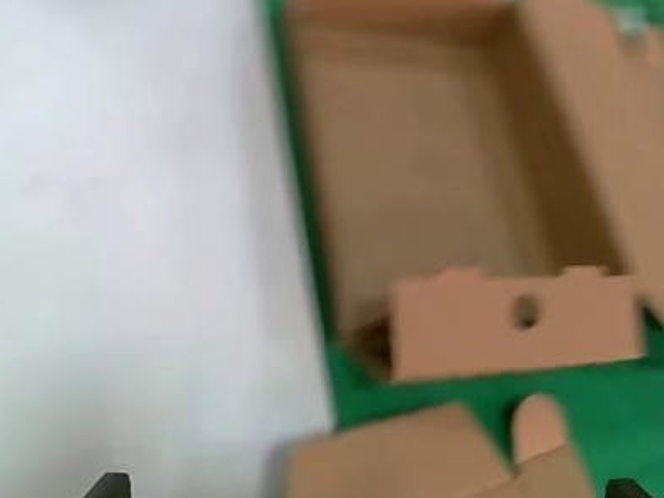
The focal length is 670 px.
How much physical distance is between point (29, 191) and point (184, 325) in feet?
0.345

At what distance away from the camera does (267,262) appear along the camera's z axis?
14.95 inches

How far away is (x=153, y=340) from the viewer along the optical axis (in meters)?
0.335

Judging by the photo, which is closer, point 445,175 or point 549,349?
point 549,349

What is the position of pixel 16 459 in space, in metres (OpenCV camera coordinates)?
(-0.136, 0.090, 0.289)

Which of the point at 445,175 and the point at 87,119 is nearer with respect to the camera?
the point at 87,119

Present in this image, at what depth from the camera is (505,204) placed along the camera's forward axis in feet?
1.590

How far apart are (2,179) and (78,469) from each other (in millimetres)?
149

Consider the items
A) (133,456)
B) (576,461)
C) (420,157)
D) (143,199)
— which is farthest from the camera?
(420,157)

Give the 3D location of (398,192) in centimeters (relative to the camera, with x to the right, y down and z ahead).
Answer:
(4.4, -3.8, 44.2)

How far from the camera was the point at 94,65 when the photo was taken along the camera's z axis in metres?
0.386

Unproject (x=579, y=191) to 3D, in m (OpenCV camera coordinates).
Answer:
(0.173, -0.041, 0.464)

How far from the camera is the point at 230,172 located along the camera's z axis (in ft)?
1.295

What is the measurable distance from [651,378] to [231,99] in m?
0.350

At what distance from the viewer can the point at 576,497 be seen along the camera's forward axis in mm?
417

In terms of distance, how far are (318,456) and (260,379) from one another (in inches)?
2.55

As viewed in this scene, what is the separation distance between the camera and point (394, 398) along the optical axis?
0.381m

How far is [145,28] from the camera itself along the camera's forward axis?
0.414 meters

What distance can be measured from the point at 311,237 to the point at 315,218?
13 mm

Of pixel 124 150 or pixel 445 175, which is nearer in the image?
pixel 124 150

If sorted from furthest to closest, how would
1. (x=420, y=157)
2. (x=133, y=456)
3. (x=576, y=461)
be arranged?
(x=420, y=157)
(x=576, y=461)
(x=133, y=456)

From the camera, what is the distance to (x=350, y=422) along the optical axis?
361mm

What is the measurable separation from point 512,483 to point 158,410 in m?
0.208
